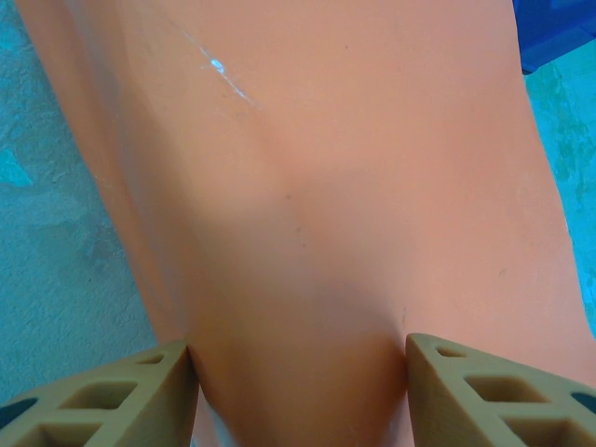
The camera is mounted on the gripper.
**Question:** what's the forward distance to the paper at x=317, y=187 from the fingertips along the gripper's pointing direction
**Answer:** It's 15 mm.

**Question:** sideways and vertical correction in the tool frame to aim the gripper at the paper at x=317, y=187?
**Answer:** Shift 5 mm to the right and 40 mm up.

